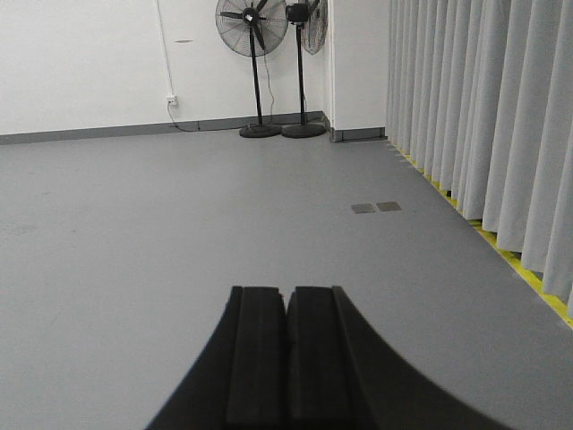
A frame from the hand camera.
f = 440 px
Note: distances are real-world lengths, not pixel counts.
Query: The point at (37,193) to the point at (354,130), how far? Tell me briefly.
Result: Roughly 2.30 m in a straight line.
Query: What depth does the camera see the point at (57,305) at? Tell me briefly.
Result: 1.76 m or so.
Query: Estimate depth: the point at (45,205). Tell me briefly.
Result: Maybe 2.75 m.
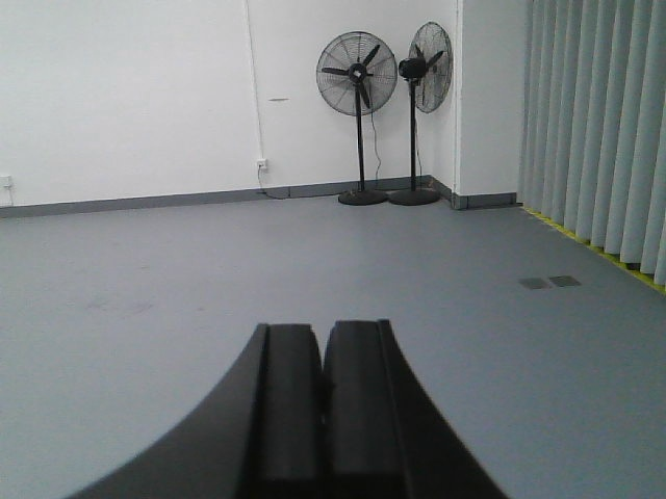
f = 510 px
Query: The point at (199,106) to the point at (451,106), how far? Tell me briefly.
Result: Roughly 1.90 m in a straight line.
Query: What depth does the camera see the point at (451,106) at? Tell me briefly.
Result: 3.55 m or so.
Query: Estimate depth: the point at (513,175). Tell me briefly.
Result: Maybe 3.49 m.
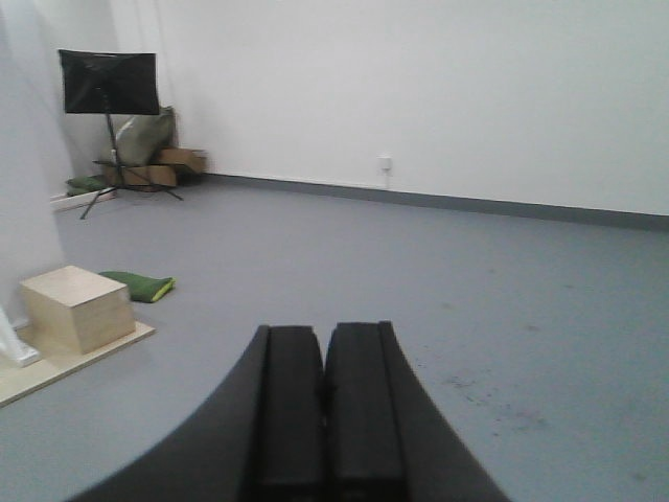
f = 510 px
Query: The point at (516,373) to the point at (329,402), how far? Tell me briefly.
Result: Roughly 1.71 m in a straight line.
Query: What depth does the camera see the point at (329,402) at? Tell me briefly.
Result: 0.10 m or so.
Query: Estimate depth: the point at (622,208). Tell me briefly.
Result: Maybe 3.01 m.
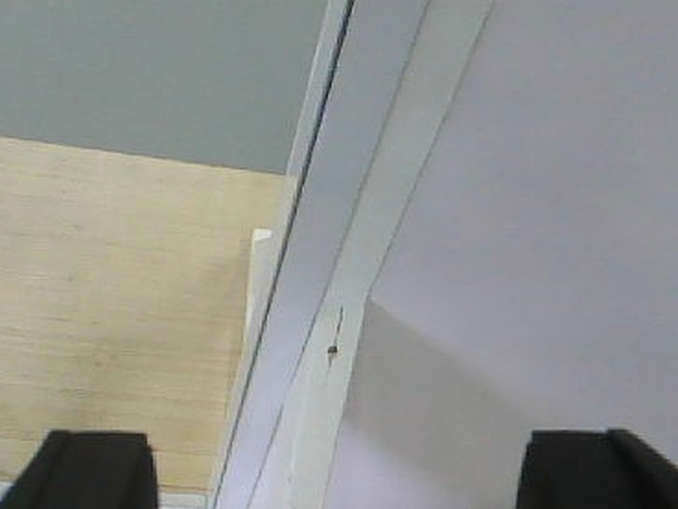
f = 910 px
Query: The point at (45,148) to the point at (675,224), how far? Tell me briefly.
Result: Roughly 1.08 m in a straight line.
Query: What depth does the camera see the point at (675,224) at? Tell me briefly.
Result: 0.53 m or so.
Query: Estimate depth: the point at (107,192). Tell me briefly.
Result: Maybe 1.36 m.
